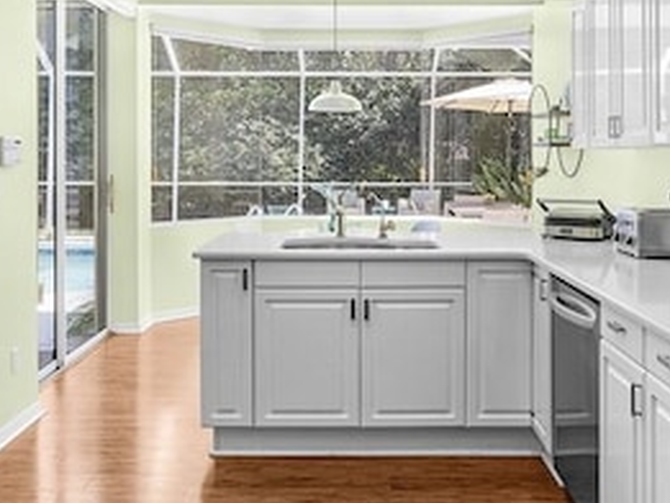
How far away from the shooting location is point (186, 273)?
24.7ft

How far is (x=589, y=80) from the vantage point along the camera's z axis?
4448mm

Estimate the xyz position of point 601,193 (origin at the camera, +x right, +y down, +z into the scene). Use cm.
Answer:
(151, -33, 497)

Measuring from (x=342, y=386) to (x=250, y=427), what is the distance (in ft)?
1.46

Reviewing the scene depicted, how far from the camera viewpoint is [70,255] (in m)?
6.19

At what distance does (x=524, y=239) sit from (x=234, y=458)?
1712mm

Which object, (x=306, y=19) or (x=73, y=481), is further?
(x=306, y=19)

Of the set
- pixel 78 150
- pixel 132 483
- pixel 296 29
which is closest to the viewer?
pixel 132 483

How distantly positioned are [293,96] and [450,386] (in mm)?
4309

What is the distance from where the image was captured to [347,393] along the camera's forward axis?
161 inches

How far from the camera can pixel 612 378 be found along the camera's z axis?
2.76 meters

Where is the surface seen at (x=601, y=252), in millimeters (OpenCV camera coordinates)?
(1165, 3, 3861)

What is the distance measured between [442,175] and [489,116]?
2.16ft

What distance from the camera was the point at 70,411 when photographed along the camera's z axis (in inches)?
195

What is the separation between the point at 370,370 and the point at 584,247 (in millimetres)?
1112

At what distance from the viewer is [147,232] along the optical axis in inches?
276

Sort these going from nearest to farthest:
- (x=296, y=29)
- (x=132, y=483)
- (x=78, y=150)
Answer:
(x=132, y=483)
(x=78, y=150)
(x=296, y=29)

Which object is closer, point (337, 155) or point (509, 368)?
point (509, 368)

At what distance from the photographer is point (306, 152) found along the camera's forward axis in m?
7.80

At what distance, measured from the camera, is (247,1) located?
5.55m

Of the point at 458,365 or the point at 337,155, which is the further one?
the point at 337,155

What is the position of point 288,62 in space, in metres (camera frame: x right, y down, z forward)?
(-0.39, -1.64, 7.75)

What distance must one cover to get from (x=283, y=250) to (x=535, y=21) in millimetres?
2796
